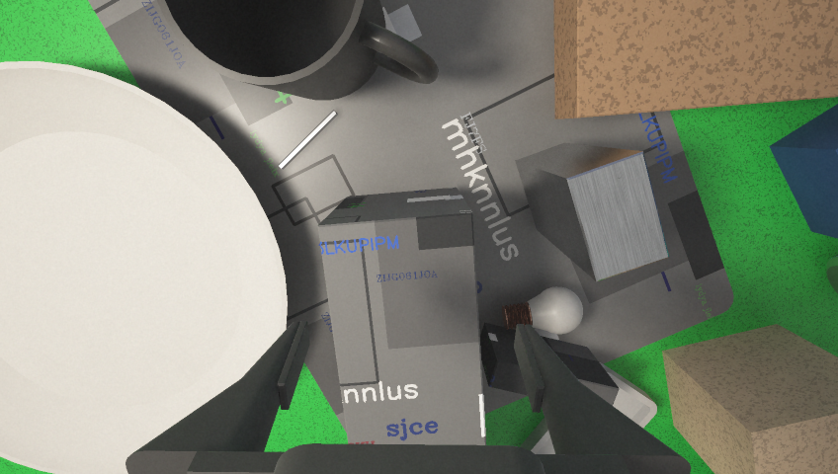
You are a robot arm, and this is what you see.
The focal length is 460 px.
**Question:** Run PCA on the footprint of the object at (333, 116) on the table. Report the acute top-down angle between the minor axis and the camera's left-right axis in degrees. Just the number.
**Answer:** 47

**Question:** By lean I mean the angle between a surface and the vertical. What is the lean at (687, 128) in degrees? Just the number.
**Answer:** 90

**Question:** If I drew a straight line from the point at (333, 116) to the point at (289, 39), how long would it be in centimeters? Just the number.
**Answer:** 5.1

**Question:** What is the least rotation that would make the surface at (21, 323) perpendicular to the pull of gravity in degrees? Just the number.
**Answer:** 0

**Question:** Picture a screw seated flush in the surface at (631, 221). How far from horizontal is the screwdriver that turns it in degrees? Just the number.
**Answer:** 90

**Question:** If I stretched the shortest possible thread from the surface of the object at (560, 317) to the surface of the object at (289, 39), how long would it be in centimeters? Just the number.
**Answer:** 15.2

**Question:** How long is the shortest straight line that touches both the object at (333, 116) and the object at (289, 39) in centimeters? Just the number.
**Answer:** 0.6

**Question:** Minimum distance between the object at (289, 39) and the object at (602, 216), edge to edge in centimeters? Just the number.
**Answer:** 7.0

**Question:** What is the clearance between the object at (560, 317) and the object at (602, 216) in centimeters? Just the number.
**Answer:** 3.8

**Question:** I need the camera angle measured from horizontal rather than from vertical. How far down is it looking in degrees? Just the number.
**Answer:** 77

